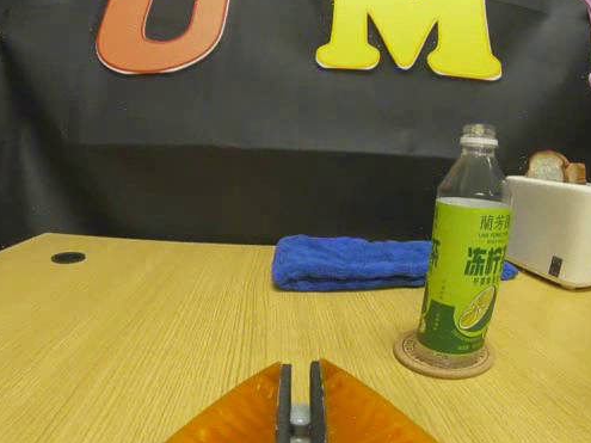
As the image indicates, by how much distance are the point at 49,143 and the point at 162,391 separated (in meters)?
0.68

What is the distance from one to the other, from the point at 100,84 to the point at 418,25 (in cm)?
62.9

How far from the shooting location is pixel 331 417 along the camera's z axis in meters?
0.08

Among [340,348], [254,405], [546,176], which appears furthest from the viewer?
[546,176]

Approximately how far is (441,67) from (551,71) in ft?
0.82

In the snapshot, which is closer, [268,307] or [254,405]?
[254,405]

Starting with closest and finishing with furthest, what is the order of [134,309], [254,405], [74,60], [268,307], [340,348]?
[254,405]
[340,348]
[134,309]
[268,307]
[74,60]

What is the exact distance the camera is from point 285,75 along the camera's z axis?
2.077 ft

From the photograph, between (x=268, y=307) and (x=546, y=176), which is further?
(x=546, y=176)

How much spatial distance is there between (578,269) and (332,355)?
0.39 meters

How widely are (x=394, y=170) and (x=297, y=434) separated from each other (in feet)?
2.01

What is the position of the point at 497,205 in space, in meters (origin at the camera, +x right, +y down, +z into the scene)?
(0.147, -0.012, 0.251)

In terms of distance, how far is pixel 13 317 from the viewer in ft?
0.97

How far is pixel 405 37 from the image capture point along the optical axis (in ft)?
2.00

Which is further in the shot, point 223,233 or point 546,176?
point 223,233

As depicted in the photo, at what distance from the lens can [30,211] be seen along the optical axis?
2.259 ft

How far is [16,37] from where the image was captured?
61.0cm

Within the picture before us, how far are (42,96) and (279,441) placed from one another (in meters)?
0.85

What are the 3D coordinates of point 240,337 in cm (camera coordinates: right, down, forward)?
(-5.0, 12.1, 33.3)

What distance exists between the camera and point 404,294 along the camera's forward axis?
45.8cm

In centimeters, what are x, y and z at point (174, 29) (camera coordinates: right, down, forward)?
(-23.8, -42.5, 63.2)

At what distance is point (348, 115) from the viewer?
0.64 metres

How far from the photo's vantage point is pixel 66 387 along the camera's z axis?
21.3cm
